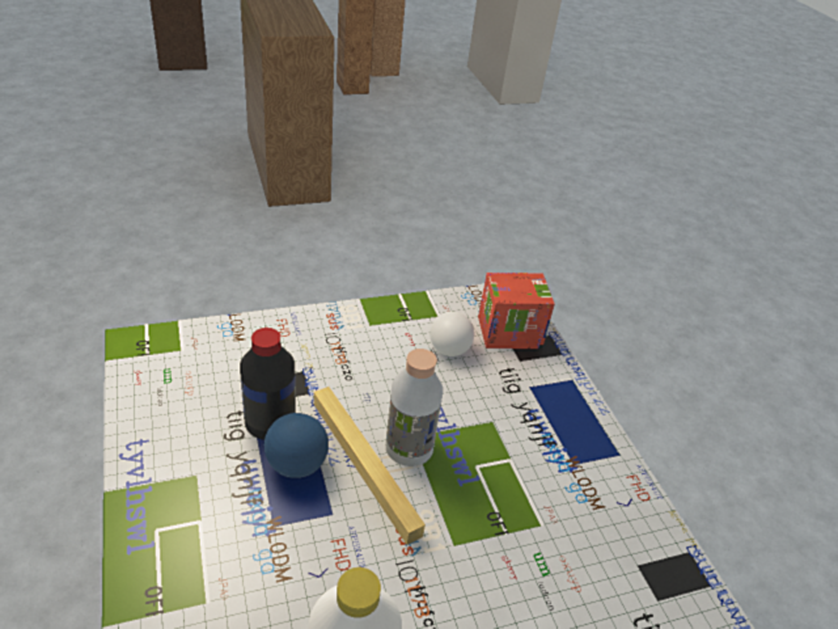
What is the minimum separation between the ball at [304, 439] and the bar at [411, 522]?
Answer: ~21 millimetres.
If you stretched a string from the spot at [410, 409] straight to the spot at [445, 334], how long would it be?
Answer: ~180 millimetres.
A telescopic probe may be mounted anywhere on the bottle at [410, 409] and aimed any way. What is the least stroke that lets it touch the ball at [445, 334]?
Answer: ~115 millimetres.
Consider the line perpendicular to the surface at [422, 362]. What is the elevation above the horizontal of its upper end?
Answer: ~88°.
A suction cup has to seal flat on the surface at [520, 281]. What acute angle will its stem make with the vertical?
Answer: ~0°.
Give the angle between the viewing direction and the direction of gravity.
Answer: ~50°.
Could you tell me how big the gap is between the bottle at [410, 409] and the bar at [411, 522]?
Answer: ~21 millimetres.
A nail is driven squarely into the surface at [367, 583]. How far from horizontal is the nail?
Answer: ~90°.
